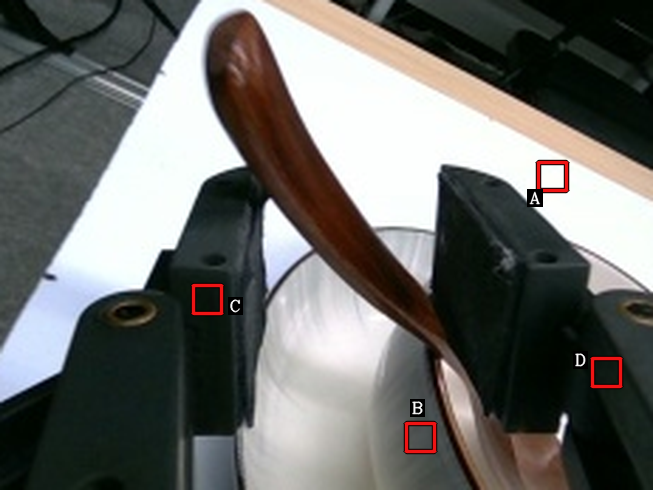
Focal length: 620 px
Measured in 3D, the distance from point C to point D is 4.7 cm.
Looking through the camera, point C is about 7.7 cm away.
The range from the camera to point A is 38.5 cm.
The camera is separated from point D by 6.9 cm.
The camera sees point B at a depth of 12.7 cm.
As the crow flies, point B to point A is 29.7 cm.
